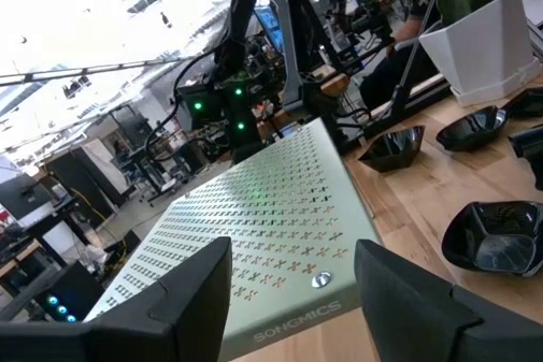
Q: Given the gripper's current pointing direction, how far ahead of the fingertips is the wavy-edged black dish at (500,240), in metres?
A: 0.167 metres
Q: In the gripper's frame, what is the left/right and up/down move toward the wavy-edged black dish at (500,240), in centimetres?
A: right by 18.7 centimetres / down by 8.1 centimetres
